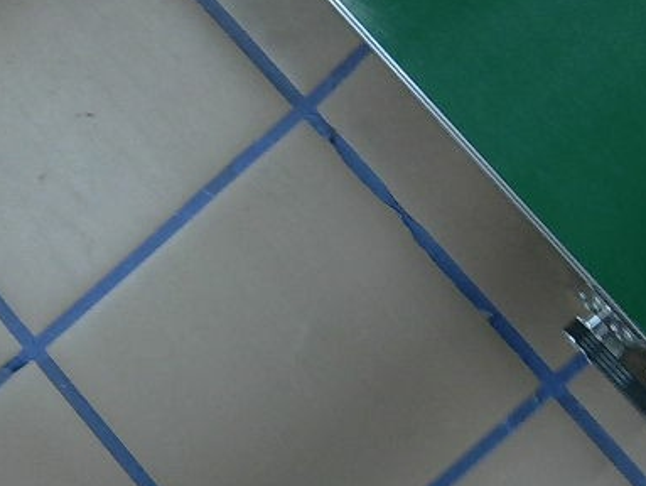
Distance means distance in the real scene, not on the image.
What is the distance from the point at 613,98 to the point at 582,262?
0.091 metres

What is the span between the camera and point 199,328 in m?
0.518

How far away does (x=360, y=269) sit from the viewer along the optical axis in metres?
0.507

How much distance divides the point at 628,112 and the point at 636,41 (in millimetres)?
40

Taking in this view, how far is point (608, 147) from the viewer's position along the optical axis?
16.43 inches

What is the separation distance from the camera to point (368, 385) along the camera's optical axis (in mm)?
500

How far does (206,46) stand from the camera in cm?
53.5

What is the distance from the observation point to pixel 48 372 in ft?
1.738

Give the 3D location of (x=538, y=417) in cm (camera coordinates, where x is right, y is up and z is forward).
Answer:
(13.7, -11.1, 48.3)

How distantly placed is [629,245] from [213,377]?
273mm

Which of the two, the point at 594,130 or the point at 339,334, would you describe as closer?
the point at 594,130

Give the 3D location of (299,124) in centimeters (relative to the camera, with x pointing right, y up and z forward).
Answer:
(-1.5, 7.8, 52.1)

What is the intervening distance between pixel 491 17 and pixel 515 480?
0.281 meters

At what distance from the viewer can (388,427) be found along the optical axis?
1.625 ft

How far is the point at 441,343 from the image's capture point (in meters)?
0.495

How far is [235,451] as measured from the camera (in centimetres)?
50.8

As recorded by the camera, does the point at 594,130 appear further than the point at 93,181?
No

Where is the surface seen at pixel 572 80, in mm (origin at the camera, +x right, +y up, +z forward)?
(137, 89, 423)

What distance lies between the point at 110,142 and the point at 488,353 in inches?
11.31

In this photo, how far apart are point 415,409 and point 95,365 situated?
8.41 inches
